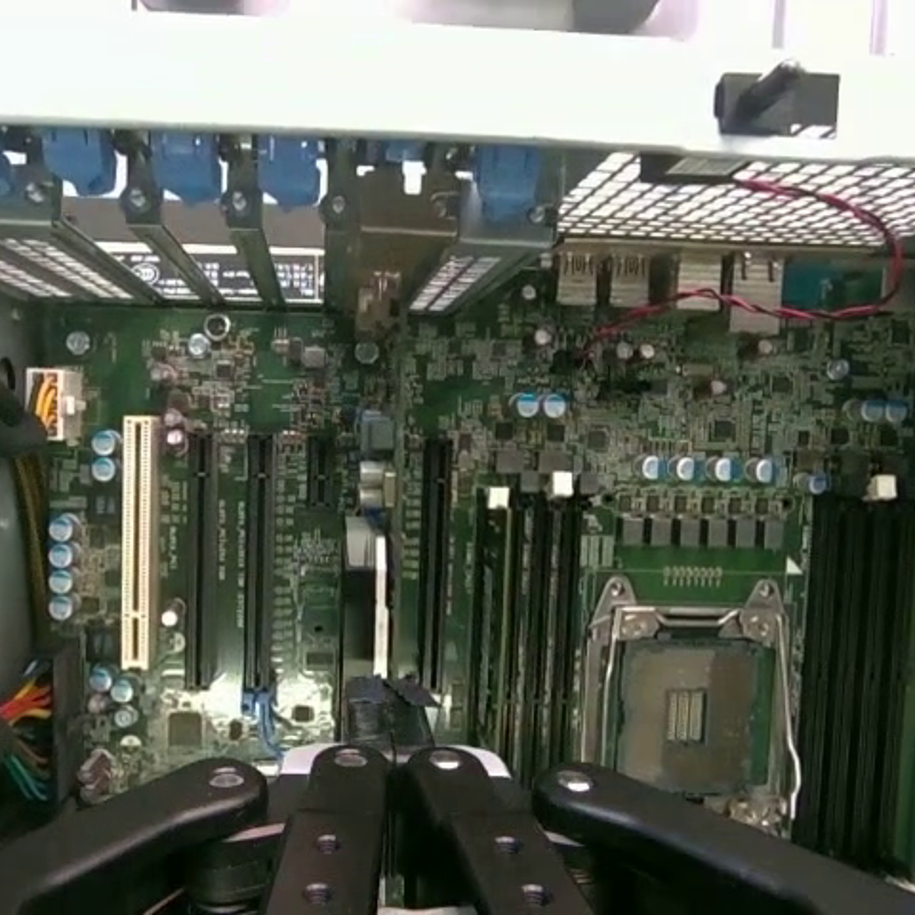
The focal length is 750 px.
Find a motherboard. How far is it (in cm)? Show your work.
Pixel: (527, 513)
Opposite edges: (51, 517), (882, 556)
Size in the image = √((882 - 51)² + (556 - 517)²) = 832 px
Physical size ≈ 29.6 cm
Depth = focal length × physical size / size in the image = 750 × 29.6 / 832 = 26.7 cm
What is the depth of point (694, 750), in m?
0.274
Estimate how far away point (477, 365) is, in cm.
26.5
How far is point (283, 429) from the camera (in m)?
0.264
